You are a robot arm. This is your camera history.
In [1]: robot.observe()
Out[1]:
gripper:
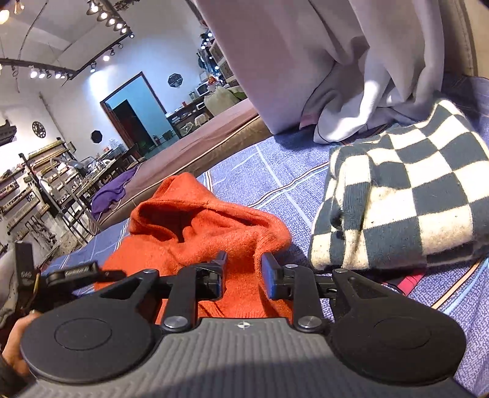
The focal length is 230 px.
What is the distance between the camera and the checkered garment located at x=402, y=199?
16.2 centimetres
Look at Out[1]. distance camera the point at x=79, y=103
360.3 centimetres
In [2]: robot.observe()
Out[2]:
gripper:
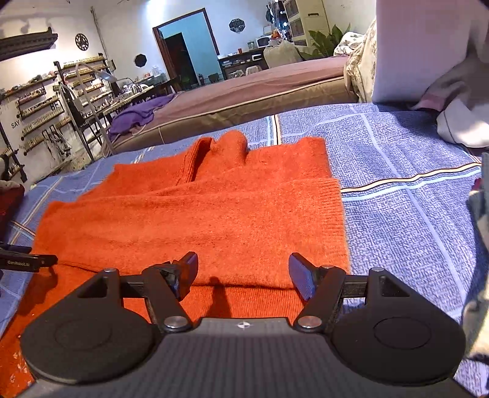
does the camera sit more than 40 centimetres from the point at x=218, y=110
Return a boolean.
true
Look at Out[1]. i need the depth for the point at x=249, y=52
32.0 centimetres
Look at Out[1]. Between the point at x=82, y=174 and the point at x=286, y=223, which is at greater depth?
the point at x=82, y=174
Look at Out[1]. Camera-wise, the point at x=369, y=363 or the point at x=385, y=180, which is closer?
the point at x=369, y=363
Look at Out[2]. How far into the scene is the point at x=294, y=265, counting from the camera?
11.5 centimetres
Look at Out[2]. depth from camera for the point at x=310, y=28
164.8 centimetres
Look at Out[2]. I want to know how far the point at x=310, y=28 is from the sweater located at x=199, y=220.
229.1 centimetres
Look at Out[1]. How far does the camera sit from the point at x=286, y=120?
47.7 centimetres
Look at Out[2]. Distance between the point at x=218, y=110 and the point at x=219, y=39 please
427.2 centimetres
